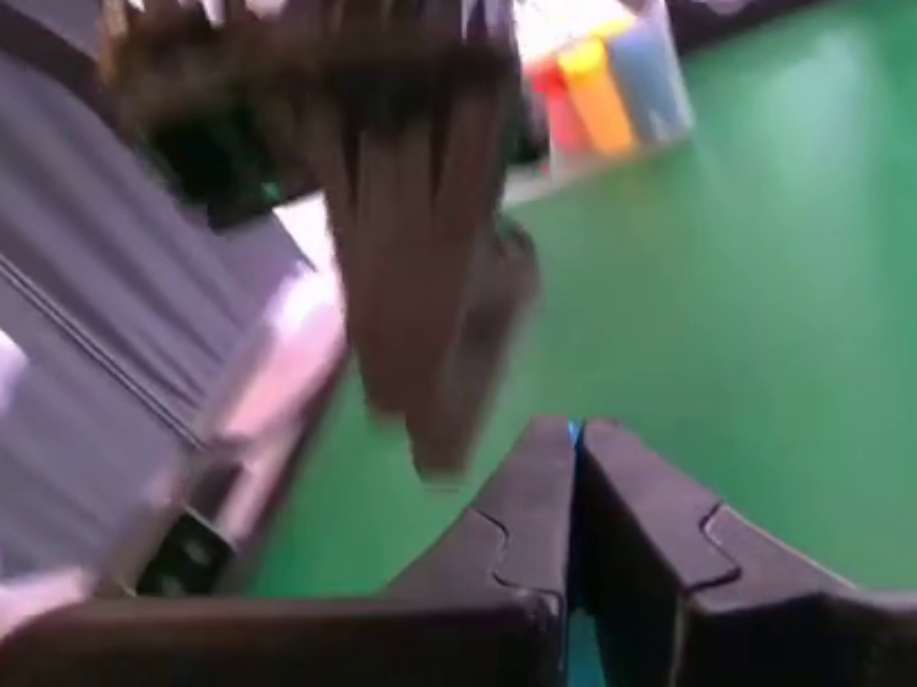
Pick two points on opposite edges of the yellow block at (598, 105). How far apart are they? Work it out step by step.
Actual size ≈ 6.8 cm
Edges: (578, 46), (614, 152)
Size in the image = √((614 - 578)² + (152 - 46)²) = 112 px
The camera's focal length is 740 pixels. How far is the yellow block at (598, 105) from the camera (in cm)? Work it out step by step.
Distance from the camera = focal length × actual size / size in the image = 740 × 6.8 / 112 = 44.9 cm
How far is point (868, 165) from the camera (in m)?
0.35
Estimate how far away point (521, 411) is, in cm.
32.9
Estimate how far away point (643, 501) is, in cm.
7.6
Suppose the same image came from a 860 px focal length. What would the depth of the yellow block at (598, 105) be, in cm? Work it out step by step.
Distance from the camera = focal length × actual size / size in the image = 860 × 6.8 / 112 = 52.2 cm
